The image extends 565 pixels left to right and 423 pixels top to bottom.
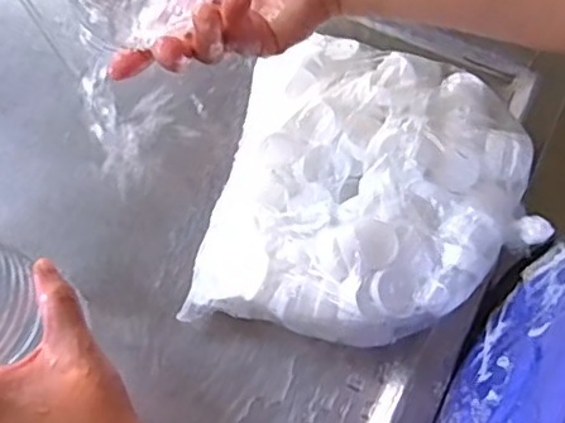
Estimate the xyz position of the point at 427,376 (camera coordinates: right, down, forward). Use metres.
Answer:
(0.095, 0.108, 0.480)

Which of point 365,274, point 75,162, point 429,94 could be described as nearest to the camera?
point 365,274

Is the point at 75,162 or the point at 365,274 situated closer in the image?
the point at 365,274

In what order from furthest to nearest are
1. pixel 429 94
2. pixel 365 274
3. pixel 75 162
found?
pixel 75 162, pixel 429 94, pixel 365 274

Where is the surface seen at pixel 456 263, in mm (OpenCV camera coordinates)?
(105, 31, 442)

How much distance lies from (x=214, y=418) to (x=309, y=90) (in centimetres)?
23.0

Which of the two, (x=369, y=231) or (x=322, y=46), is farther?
(x=322, y=46)

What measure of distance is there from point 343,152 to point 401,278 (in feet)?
0.311

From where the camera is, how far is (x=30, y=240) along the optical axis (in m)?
0.517

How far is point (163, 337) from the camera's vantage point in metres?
0.506

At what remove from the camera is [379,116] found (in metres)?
0.488

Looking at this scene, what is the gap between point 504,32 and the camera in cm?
39.1

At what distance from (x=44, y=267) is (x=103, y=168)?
0.152 m

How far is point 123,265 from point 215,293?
8.8 cm

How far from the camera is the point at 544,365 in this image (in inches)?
12.66

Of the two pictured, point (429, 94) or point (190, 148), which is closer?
point (429, 94)

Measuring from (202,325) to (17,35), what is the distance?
10.89 inches

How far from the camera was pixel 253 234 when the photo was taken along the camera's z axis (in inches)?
18.63

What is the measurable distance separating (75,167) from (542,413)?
368mm

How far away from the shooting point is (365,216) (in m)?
0.450

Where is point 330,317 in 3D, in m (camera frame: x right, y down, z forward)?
(0.029, 0.065, 0.444)

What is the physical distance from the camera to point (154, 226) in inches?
20.82

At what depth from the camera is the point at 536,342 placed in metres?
0.342
